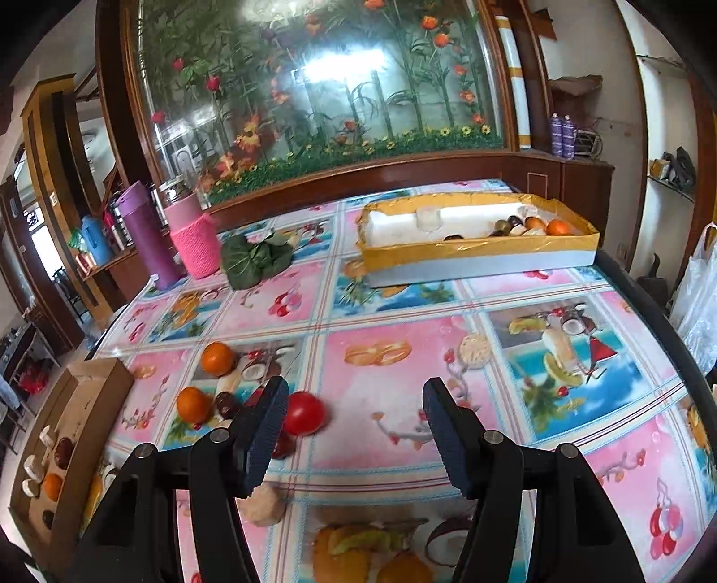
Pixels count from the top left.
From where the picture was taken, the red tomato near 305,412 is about 0.16 m away.
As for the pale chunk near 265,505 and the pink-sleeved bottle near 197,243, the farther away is the pink-sleeved bottle.
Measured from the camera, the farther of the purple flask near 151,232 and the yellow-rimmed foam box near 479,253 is the purple flask.
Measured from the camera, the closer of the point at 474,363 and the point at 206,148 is the point at 474,363.
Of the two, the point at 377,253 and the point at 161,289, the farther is the point at 161,289.
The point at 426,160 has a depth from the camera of 1.05 m.
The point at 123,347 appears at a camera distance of 0.33 m.
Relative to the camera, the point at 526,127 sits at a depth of 1.01 m.
